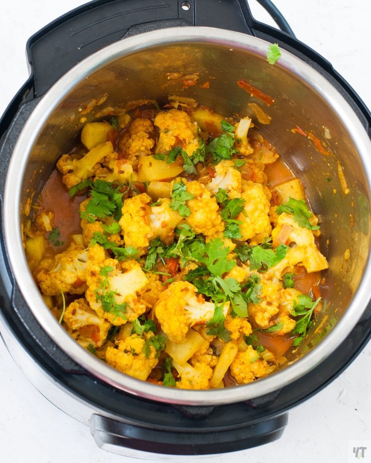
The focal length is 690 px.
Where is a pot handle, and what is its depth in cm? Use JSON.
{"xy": [184, 437], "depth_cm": 43.3}
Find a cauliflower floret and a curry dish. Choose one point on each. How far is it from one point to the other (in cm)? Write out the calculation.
Cauliflower floret: at (114, 288), depth ≈ 47.2 cm
Curry dish: at (177, 247), depth ≈ 49.7 cm
Gap in the image plane ≈ 5.1 cm
Depth gap = 49.7 - 47.2 = 2.5 cm
Distance = √(gap in the image plane² + depth gap²) = √(5.1² + 2.5²) = 5.7 cm
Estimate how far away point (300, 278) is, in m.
0.53
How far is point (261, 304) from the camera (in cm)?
49.4
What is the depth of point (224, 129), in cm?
53.6
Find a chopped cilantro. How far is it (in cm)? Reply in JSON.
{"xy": [305, 315], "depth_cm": 51.1}
